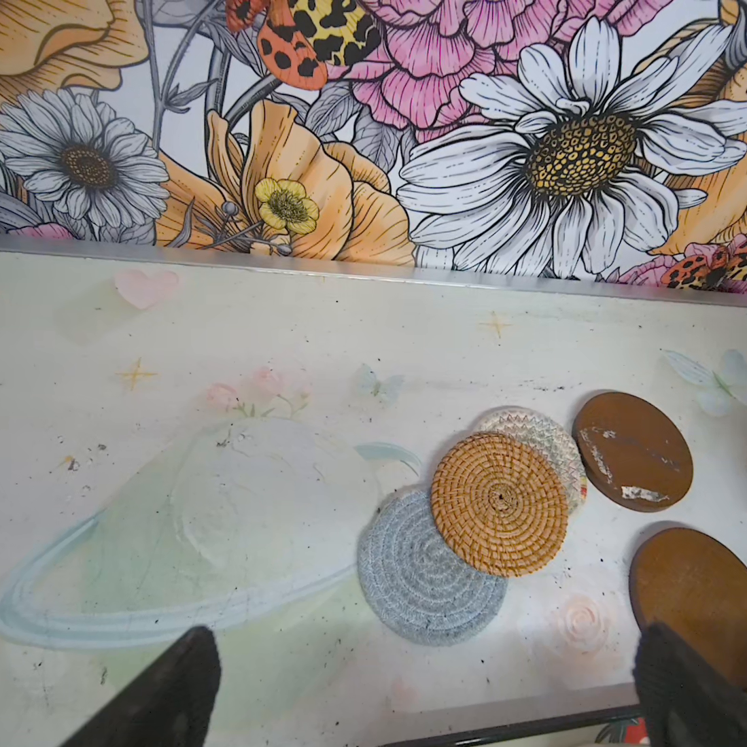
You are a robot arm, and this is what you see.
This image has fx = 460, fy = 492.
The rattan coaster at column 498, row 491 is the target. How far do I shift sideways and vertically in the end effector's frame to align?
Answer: Right 57 mm / down 138 mm.
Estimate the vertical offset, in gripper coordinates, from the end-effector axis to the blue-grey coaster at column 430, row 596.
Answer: Down 171 mm.
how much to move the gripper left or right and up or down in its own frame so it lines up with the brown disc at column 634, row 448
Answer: Right 188 mm / down 138 mm.
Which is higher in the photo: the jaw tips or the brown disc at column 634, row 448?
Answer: The brown disc at column 634, row 448.
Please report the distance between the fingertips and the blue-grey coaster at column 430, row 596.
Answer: 236 mm.
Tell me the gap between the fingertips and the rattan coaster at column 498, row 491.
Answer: 273 mm.
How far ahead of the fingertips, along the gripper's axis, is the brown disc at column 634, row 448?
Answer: 283 mm.
